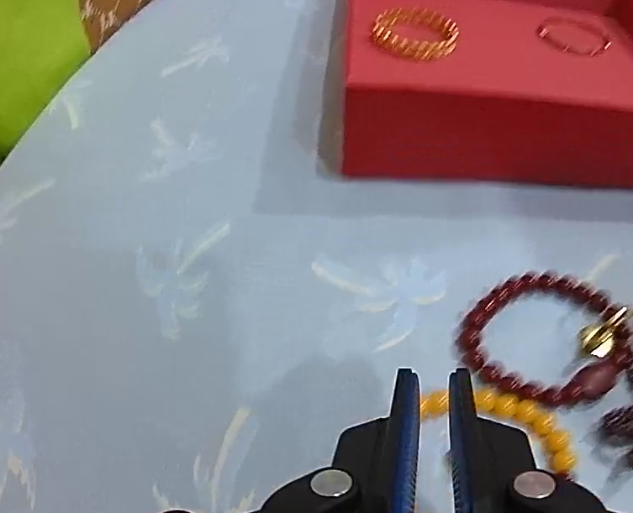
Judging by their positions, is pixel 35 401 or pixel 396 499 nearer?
pixel 396 499

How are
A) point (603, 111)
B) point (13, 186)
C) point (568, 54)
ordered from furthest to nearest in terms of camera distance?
point (568, 54)
point (13, 186)
point (603, 111)

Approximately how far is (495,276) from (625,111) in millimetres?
93

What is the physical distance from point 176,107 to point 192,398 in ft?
0.548

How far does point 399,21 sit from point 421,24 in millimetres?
16

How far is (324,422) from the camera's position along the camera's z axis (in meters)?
0.161

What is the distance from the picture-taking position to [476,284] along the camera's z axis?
193 millimetres

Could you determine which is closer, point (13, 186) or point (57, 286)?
point (57, 286)

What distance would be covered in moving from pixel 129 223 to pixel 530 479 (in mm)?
193

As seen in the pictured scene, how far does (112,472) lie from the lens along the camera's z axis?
0.150 metres

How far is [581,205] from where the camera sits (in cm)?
21.8

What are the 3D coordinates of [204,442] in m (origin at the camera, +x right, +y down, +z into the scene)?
(-0.038, 0.059, 0.158)

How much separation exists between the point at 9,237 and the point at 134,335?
0.302ft

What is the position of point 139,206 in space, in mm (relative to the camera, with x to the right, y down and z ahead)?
(-81, -22, 223)

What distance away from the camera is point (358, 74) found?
285 millimetres

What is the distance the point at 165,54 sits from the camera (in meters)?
0.309

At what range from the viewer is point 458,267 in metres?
0.198

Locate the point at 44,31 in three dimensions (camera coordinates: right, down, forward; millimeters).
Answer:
(-182, -138, 278)

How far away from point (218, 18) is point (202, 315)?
0.811 feet

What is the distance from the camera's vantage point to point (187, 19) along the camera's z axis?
34.2 cm

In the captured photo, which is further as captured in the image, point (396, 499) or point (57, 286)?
point (57, 286)

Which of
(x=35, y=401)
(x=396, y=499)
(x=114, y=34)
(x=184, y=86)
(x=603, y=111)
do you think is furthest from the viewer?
(x=114, y=34)

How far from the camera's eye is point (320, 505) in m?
0.071
